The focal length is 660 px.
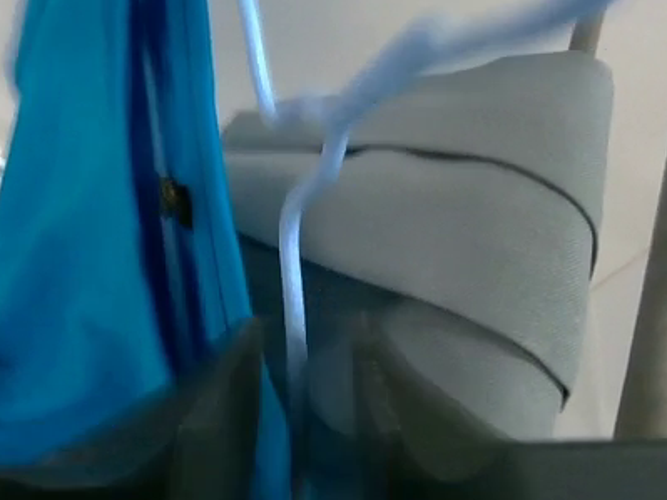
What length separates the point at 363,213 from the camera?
0.547ft

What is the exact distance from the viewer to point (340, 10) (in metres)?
0.499

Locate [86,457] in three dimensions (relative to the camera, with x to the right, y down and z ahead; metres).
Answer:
(-0.027, 0.023, 0.072)

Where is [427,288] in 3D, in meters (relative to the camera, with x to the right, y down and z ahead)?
(0.022, 0.009, 0.155)

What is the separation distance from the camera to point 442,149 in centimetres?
17.3

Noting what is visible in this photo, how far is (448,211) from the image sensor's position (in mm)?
163

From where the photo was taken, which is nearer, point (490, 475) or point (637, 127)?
point (490, 475)

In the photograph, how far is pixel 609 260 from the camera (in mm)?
652

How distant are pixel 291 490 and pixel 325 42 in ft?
1.439

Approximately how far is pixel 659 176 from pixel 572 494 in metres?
0.596

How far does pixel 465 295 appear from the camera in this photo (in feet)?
0.502

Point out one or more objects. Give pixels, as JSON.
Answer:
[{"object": "hanger", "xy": [288, 321]}]

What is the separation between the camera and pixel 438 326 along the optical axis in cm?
15.2

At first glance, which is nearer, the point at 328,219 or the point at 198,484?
the point at 198,484

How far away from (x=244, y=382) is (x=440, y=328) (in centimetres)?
5.4

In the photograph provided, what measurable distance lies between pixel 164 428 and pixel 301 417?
65 millimetres

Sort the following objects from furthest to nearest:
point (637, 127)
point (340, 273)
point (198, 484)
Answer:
1. point (637, 127)
2. point (340, 273)
3. point (198, 484)

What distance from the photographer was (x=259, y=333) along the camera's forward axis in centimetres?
13.7
